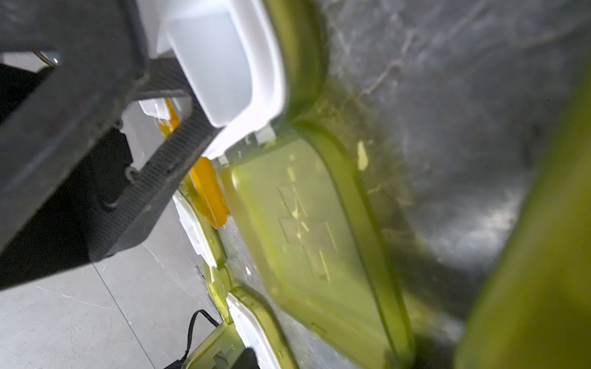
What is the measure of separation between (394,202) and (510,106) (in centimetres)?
3.3

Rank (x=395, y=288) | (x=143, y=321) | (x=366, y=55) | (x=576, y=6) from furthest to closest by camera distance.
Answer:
(x=143, y=321) > (x=395, y=288) > (x=366, y=55) > (x=576, y=6)

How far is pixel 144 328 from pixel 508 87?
33.84 inches

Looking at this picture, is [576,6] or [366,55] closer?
[576,6]

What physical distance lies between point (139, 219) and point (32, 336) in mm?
758

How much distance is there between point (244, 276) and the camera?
0.862ft

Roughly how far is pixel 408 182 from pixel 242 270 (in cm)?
21.9

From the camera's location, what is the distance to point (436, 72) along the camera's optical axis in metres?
0.05

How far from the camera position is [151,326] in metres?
0.74

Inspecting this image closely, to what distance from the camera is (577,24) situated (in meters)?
0.03

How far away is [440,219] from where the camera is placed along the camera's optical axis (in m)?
0.06

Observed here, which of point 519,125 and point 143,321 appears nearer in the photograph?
point 519,125

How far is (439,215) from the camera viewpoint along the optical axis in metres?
0.06

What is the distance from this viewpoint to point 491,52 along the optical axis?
4.0 cm

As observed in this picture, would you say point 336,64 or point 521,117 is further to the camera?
point 336,64

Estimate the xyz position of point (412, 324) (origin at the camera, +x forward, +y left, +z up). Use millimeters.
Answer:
(81, -33, -37)

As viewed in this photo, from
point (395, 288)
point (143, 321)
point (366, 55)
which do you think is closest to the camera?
point (366, 55)

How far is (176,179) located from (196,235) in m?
0.20

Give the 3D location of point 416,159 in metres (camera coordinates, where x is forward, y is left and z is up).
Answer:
(0.059, -0.025, 0.005)

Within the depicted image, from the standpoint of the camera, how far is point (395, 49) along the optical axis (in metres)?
0.05

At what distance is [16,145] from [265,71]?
0.157ft

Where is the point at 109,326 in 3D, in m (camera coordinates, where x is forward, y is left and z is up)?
(0.706, 0.404, -0.293)

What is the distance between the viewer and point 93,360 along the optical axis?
0.70 meters
